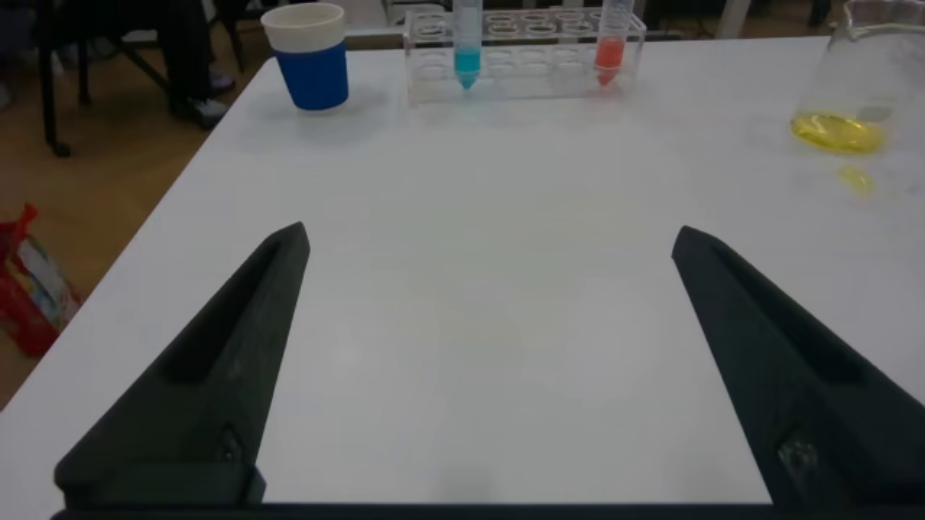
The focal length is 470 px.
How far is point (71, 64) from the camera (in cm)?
256.9
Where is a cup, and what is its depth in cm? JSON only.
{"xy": [315, 55], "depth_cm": 43.6}
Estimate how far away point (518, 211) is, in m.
0.361
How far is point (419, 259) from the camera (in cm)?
32.5
